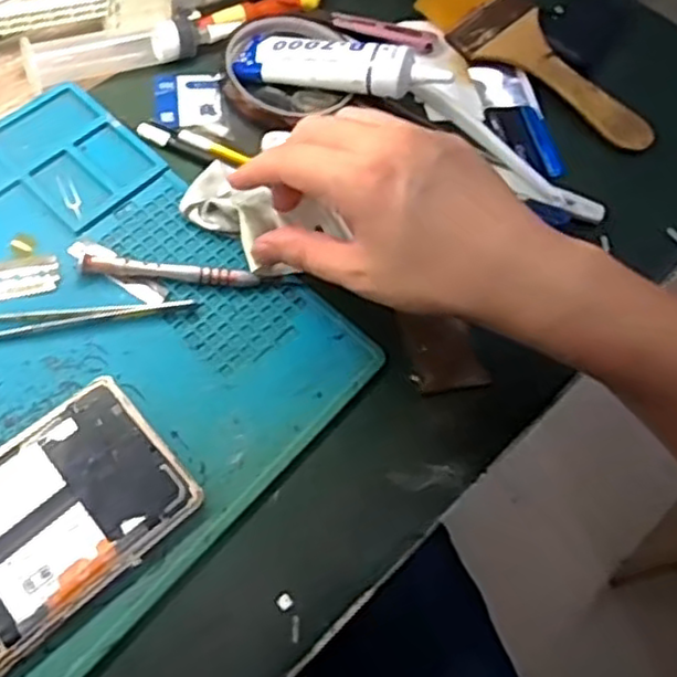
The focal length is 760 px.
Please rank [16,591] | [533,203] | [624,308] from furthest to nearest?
[533,203] → [624,308] → [16,591]

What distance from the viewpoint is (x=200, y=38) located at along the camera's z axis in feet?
1.474

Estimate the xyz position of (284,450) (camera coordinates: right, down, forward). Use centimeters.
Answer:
(-2.9, 5.0, 36.3)

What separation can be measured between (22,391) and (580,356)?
24.5 centimetres

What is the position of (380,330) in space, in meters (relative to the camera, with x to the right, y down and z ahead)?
(0.017, -0.006, 0.404)

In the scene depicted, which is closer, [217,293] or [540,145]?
[217,293]

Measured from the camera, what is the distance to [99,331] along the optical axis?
0.362 metres

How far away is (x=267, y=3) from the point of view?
479 mm

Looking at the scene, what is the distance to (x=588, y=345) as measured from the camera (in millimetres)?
344

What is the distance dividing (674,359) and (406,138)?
14.1 cm

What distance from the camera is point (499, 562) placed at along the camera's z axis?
1.236m

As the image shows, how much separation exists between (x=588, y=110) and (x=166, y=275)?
11.45 inches

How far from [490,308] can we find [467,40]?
0.832ft

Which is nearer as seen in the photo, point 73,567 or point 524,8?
point 73,567

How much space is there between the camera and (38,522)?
12.21 inches

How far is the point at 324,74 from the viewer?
0.441 m

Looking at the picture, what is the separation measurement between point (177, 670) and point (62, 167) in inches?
10.14

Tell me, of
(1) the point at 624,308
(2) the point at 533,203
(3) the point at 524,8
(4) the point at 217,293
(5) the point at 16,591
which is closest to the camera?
(5) the point at 16,591

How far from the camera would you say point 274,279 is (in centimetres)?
40.4

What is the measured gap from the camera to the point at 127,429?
1.112 feet

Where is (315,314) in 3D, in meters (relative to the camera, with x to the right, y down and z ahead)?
(-0.015, -0.014, 0.398)

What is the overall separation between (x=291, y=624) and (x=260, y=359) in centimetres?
11.9
